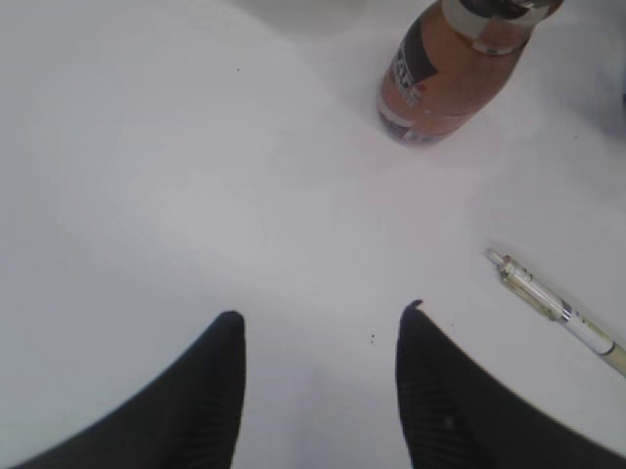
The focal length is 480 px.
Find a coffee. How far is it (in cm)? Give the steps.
Pixel: (449, 68)
Edges: (413, 23), (503, 87)
Span in the image = sqrt((503 - 413)^2 + (87 - 23)^2) = 110 px
Actual span: about 5.4 cm
Distance from the camera = focal length * actual span / span in the image = 480 * 5.4 / 110 = 23.6 cm
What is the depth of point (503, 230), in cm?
31.2
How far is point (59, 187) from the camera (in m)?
0.288
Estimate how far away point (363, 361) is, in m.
0.290
